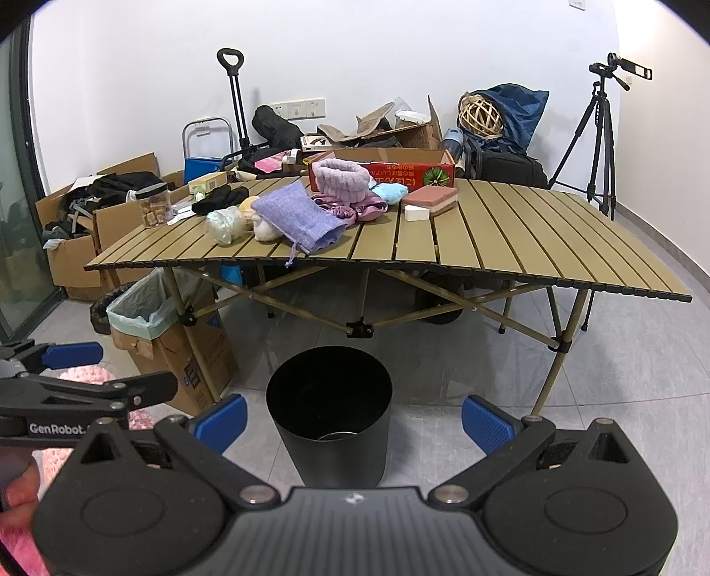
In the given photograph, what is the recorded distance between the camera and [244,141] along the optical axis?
1149 millimetres

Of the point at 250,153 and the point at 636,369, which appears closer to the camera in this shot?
the point at 636,369

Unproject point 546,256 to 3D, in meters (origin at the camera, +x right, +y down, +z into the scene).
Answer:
(0.291, -0.098, 0.440)

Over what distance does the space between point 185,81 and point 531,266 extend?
1767mm

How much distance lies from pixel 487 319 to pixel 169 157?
178.1 cm

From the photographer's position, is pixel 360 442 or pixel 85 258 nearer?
pixel 360 442

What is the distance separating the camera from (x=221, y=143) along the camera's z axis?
4.533ft

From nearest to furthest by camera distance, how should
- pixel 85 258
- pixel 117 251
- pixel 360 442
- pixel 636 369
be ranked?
pixel 360 442 → pixel 117 251 → pixel 636 369 → pixel 85 258

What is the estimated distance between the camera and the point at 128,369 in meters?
0.99

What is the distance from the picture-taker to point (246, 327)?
1163mm

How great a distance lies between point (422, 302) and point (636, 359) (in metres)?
0.86

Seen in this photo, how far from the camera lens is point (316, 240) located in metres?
0.44

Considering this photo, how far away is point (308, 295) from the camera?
4.294 ft

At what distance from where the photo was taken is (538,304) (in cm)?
118.4

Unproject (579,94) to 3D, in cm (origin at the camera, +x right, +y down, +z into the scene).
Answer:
(102.5, -103.8, 97.7)

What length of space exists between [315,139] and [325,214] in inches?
29.65

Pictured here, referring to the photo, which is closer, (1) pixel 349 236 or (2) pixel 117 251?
(1) pixel 349 236

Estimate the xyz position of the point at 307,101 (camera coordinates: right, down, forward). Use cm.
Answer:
(-22.0, -99.2, 124.6)

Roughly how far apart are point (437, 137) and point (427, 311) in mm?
740

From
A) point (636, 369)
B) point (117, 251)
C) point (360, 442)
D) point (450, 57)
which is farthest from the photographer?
point (450, 57)

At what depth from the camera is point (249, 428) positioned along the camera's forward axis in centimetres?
81.1

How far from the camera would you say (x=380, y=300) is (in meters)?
1.26

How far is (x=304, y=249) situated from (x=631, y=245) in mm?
643
